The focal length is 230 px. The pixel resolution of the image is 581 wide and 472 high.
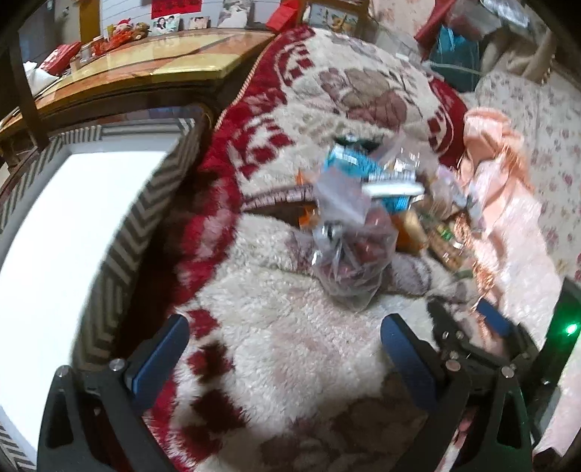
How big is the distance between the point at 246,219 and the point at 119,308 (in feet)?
0.362

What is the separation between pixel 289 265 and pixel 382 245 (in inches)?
2.49

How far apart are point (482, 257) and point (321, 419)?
0.960ft

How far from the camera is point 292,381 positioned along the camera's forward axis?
0.119m

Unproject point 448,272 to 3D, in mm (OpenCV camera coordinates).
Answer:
(143, 31, 171)

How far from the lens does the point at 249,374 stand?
11.8 centimetres

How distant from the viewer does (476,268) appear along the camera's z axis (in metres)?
0.197

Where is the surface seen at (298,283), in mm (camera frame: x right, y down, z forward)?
(6, 33, 156)

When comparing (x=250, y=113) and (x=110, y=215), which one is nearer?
(x=110, y=215)

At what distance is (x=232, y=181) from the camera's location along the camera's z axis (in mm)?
206

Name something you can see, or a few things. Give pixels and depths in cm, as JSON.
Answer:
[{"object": "chevron-patterned box", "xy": [101, 261], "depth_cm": 8.9}, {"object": "fleece blanket", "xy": [288, 347], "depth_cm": 13.1}]

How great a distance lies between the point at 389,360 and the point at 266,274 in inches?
4.26

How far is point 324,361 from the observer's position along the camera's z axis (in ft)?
0.423

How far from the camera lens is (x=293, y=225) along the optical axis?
17.5 cm

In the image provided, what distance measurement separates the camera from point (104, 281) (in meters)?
0.091

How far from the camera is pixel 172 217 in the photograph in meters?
0.175

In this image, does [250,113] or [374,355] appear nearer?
[374,355]

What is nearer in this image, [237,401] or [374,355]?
[237,401]
